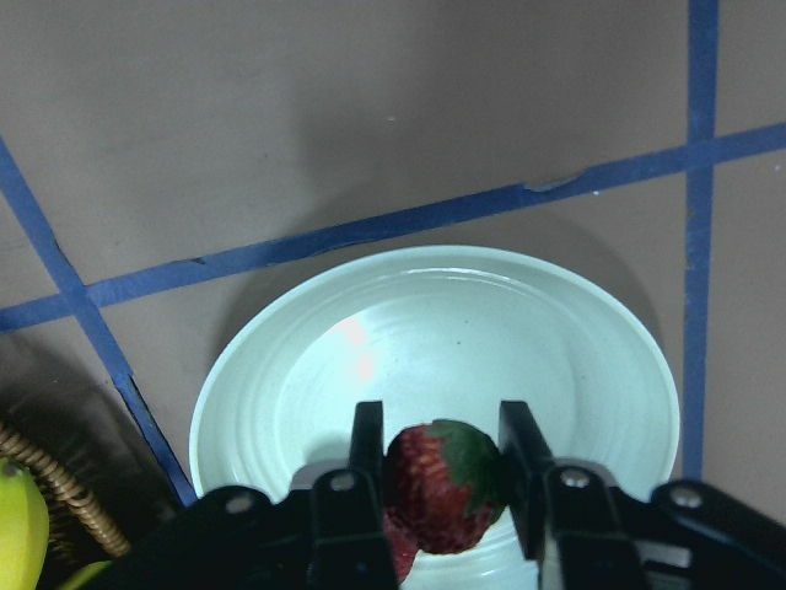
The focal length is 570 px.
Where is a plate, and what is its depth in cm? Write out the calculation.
Location: (432, 331)
Opposite edges: (208, 374), (669, 371)
Apparent size = √((669 - 208)² + (374 - 371)²) = 461 px
Physical size ≈ 17.2 cm
Depth = focal length × physical size / apparent size = 570 × 17.2 / 461 = 21.3 cm
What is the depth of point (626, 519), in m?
0.10
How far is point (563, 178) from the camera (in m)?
0.21
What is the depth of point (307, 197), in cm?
20.5
